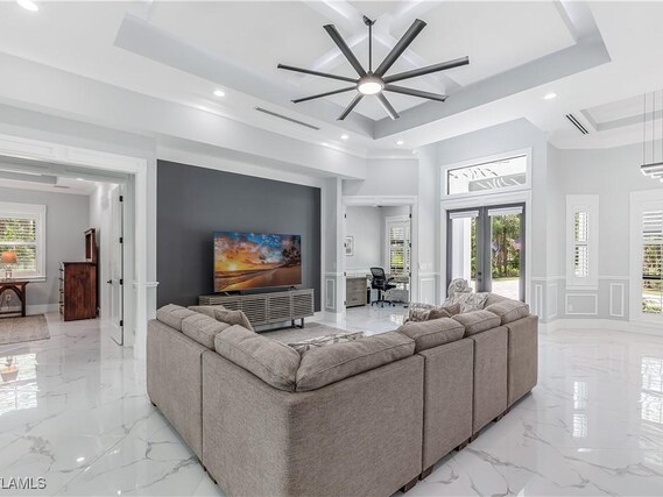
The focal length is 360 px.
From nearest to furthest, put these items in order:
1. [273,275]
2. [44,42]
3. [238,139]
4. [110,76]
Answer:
[44,42], [110,76], [238,139], [273,275]

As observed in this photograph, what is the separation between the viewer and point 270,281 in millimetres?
5922

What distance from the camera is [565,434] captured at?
103 inches

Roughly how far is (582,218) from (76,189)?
994cm

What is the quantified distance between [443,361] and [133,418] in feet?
8.11

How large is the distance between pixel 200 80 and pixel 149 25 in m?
0.64

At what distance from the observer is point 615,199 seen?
6004 mm

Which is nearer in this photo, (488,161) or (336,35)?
(336,35)

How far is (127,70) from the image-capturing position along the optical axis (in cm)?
361

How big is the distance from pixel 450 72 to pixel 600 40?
1.43 metres

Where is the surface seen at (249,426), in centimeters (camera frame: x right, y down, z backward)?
(-37, 82, -164)

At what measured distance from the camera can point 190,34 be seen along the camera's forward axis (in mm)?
3452

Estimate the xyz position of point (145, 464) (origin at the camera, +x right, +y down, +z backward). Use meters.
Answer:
(-1.17, 1.37, -2.26)

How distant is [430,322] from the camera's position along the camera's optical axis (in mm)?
2316

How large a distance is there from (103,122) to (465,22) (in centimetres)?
388

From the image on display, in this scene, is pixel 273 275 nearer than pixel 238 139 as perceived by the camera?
No

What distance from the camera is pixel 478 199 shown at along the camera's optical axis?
21.1 ft

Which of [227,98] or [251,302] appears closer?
[227,98]

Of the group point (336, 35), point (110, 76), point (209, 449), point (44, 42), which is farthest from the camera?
point (110, 76)

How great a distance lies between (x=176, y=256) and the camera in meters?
5.18

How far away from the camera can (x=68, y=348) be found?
4887 mm

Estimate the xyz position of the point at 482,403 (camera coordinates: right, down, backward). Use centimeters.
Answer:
(109, 112, -254)

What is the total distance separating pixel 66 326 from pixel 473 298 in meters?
6.68
